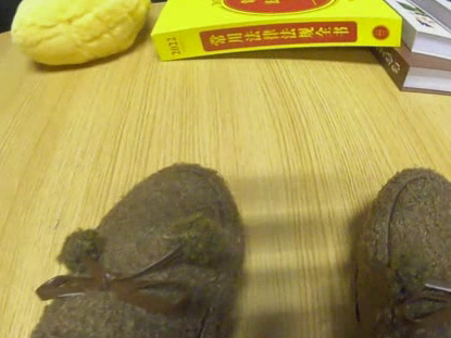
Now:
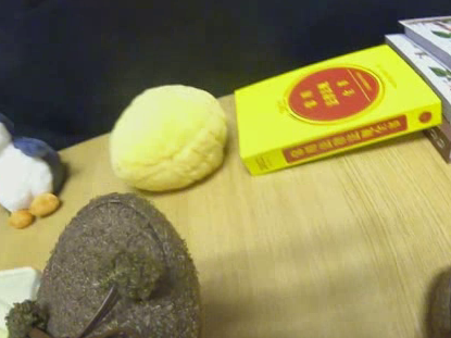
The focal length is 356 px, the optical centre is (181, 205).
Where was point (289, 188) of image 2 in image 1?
[200, 76]
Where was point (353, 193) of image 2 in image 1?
[274, 93]
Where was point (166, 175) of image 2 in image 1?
[61, 41]
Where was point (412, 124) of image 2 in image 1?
[363, 37]
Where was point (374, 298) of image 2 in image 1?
[277, 213]
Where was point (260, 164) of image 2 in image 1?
[172, 48]
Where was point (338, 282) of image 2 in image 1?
[228, 180]
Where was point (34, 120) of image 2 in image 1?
out of view
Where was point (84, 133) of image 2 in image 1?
hidden
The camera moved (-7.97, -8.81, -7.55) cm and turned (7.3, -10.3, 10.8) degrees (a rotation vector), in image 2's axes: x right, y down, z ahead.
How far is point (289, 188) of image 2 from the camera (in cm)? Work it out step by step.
Same point in image 1: (200, 76)
Lens distortion: too large to triangulate
Depth ~ 43.4 cm
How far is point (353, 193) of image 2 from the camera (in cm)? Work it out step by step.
Same point in image 1: (274, 93)
Lens distortion: too large to triangulate
Depth ~ 38.9 cm
